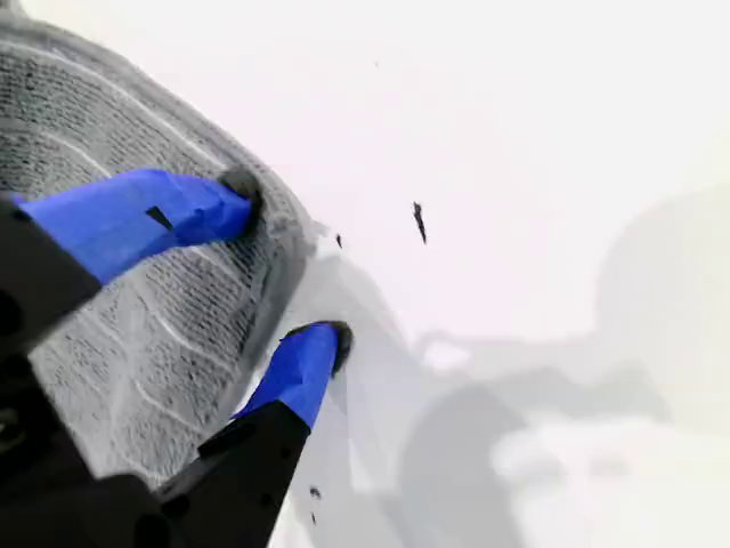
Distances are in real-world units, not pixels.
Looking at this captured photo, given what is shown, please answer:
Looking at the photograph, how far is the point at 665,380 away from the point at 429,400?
53 mm

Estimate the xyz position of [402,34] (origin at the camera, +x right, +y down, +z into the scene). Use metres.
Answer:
(0.008, -0.056, 0.121)

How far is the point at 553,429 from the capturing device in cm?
12.0

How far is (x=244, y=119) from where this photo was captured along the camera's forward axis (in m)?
0.144

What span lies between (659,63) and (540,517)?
0.103 meters

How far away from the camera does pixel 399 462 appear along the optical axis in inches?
5.48

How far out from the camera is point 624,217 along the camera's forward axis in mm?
106

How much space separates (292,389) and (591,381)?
0.065m

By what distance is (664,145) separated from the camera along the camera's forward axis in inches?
3.97

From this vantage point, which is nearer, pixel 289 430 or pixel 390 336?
pixel 289 430

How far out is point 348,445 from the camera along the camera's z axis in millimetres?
146

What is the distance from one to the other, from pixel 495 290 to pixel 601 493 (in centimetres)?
5.1

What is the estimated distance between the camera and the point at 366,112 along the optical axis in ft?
0.418

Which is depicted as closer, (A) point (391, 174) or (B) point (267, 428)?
(B) point (267, 428)

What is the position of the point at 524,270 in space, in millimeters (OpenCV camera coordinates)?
(35, -1, 116)

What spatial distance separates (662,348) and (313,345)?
0.075 metres

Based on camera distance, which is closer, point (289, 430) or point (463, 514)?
point (289, 430)

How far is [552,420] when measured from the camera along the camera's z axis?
0.119 meters

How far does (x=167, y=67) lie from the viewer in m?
0.152

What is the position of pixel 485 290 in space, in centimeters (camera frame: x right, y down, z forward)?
(2.7, 0.4, 12.1)

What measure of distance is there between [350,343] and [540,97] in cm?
7.6
